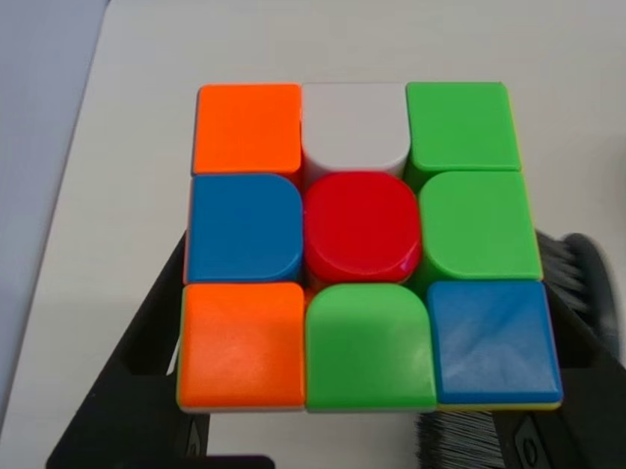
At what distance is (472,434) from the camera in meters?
0.166

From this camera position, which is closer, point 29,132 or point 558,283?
point 558,283

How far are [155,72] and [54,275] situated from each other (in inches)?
5.32

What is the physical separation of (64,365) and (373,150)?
0.213 metres

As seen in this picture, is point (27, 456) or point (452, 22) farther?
point (452, 22)

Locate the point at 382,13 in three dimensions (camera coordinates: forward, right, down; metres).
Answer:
(0.300, 0.043, -0.136)

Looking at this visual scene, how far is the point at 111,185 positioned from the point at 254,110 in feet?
0.678

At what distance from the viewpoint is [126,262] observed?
25.0cm

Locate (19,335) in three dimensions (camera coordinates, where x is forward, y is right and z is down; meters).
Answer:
(0.239, -0.149, 0.051)

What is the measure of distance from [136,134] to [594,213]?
0.251 metres

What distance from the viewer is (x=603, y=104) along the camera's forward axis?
0.267m

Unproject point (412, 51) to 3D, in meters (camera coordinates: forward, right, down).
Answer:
(0.289, 0.059, -0.109)

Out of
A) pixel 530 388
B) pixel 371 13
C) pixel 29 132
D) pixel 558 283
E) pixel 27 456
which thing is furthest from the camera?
pixel 371 13

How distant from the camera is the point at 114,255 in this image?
0.252m

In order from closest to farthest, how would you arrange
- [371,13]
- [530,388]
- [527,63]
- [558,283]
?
[530,388]
[558,283]
[527,63]
[371,13]

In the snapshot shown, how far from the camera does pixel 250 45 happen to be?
29.7cm

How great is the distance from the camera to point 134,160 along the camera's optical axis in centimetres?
27.2

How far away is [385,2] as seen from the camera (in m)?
0.304

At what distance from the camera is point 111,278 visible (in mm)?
247

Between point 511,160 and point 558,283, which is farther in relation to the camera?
point 558,283

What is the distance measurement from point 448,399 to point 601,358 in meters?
0.035

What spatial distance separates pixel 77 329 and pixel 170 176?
3.68 inches

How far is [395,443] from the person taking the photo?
0.211 m
